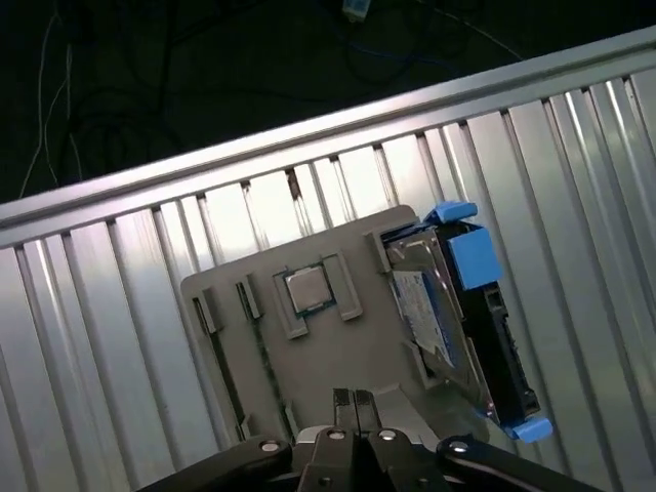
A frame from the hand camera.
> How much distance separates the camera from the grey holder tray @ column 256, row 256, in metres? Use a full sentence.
In camera coordinates, the grey holder tray @ column 256, row 256 has a depth of 0.339 m.
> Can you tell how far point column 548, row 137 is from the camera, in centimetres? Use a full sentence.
Seen from the camera, point column 548, row 137 lies at a depth of 35.8 cm.
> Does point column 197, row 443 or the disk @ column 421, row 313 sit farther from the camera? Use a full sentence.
Out of point column 197, row 443 and the disk @ column 421, row 313, the one further from the camera is point column 197, row 443.
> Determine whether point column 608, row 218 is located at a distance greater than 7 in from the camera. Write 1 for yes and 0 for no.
1
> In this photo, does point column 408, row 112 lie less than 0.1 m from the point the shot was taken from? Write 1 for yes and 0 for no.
0
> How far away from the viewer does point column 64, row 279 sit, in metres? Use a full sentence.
From the lens, point column 64, row 279 is about 0.339 m away.
